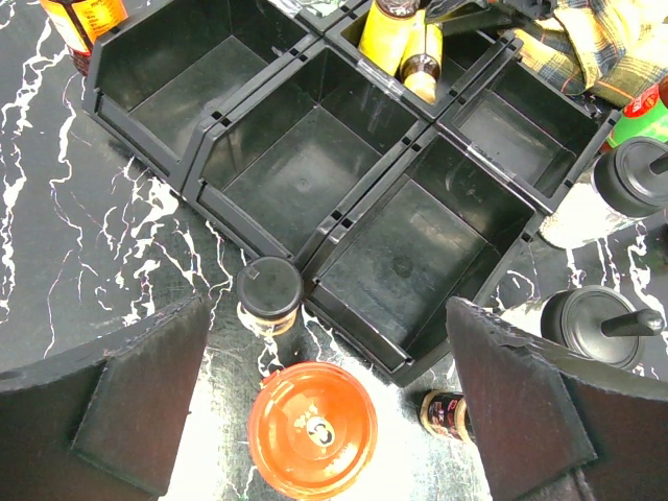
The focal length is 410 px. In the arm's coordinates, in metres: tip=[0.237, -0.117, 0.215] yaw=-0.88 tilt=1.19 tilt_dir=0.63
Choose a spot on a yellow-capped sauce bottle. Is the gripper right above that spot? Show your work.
Yellow-capped sauce bottle: pixel (79, 21)
Going straight down, the gripper lands at: (298, 353)
Offset right in the picture ≈ -0.187 m
Offset up in the picture ≈ 0.246 m
Picture right, in the arm's axes = (cos(yaw), sin(yaw)) = (cos(-0.88), sin(-0.88)) = (0.637, -0.771)
Picture up, in the arm's axes = (-sin(yaw), cos(yaw)) = (0.771, 0.637)
Move = offset right × picture right + offset up × picture up = -0.187 × (0.637, -0.771) + 0.246 × (0.771, 0.637) = (0.071, 0.301) m
Goal = tip + move = (0.237, -0.117) + (0.071, 0.301) = (0.308, 0.184) m
Distance to move = √(0.071² + 0.301²) = 0.309 m
Lined up (within 0.02 m)? 0.309 ≥ 0.02, so no
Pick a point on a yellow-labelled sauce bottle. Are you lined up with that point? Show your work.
Yellow-labelled sauce bottle: pixel (390, 18)
Going straight down, the gripper lands at: (298, 353)
Offset right in the picture ≈ 0.059 m
Offset up in the picture ≈ 0.258 m
Picture right, in the arm's axes = (cos(yaw), sin(yaw)) = (cos(-0.88), sin(-0.88)) = (0.637, -0.771)
Picture up, in the arm's axes = (-sin(yaw), cos(yaw)) = (0.771, 0.637)
Move = offset right × picture right + offset up × picture up = 0.059 × (0.637, -0.771) + 0.258 × (0.771, 0.637) = (0.237, 0.119) m
Goal = tip + move = (0.237, -0.117) + (0.237, 0.119) = (0.474, 0.002) m
Distance to move = √(0.237² + 0.119²) = 0.265 m
Lined up (within 0.02 m)? 0.265 ≥ 0.02, so no
